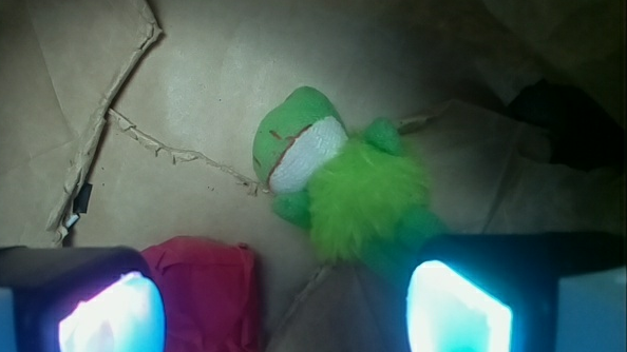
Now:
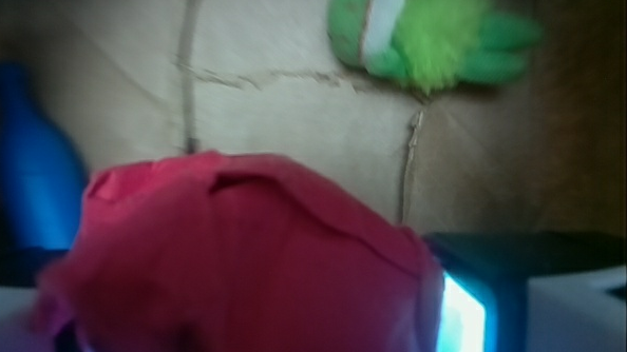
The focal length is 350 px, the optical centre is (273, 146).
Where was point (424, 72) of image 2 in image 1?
[321, 239]
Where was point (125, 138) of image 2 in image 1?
[28, 154]
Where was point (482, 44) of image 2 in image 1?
[397, 240]
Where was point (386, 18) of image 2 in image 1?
[304, 166]
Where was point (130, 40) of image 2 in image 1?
[73, 61]
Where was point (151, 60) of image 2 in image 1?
[83, 89]
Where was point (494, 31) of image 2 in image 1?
[414, 232]
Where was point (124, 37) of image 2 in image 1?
[69, 55]
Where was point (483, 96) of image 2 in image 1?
hidden
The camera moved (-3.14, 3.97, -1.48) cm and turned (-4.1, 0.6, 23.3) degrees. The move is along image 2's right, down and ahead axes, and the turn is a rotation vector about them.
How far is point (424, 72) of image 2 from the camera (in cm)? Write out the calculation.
Same point in image 1: (321, 239)
Lens distortion: small
With the camera's turn undone = (321, 239) rotated by (4.1, -0.6, -23.3) degrees = (344, 188)
Parallax in y = 188 − 72 = 116 px
Pixels from centre = 188 − 146 = 42 px
Depth = (focal length × move down − pixels from centre × move ahead) ÷ parallax = (350 × 3.97 − 42 × (-1.48)) ÷ 116 = (1389.5 − (-62.16)) ÷ 116 = 1451.66 ÷ 116 = 12.5 cm
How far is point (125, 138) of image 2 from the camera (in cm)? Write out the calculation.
Same point in image 1: (28, 154)
Lens distortion: too large to triangulate
Depth by eye ≈ 16.4 cm
